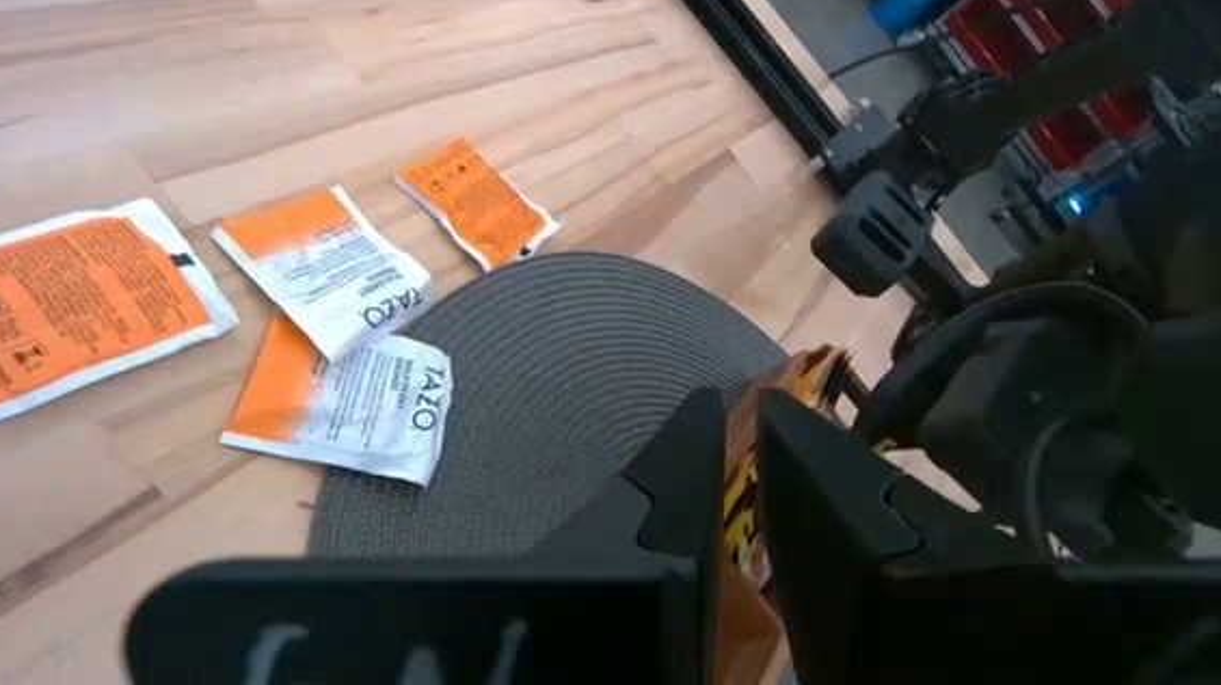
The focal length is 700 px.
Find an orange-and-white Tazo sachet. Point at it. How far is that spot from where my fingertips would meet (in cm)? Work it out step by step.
Where the fingertips would meet: at (743, 425), depth ≈ 11.0 cm
Orange-and-white Tazo sachet: at (333, 273), depth ≈ 31.1 cm
Ahead = object depth − fingertip depth = 31.1 − 11.0 = 20.1 cm
Right of the fingertips ≈ -16.4 cm
Down from the fingertips ≈ -3.2 cm
Straight-line distance = √(ahead² + right² + down²) = √(20.1² + (-16.4)² + (-3.2)²) = 26.1 cm
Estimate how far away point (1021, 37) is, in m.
4.118
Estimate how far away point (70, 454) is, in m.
0.228
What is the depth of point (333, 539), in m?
0.263
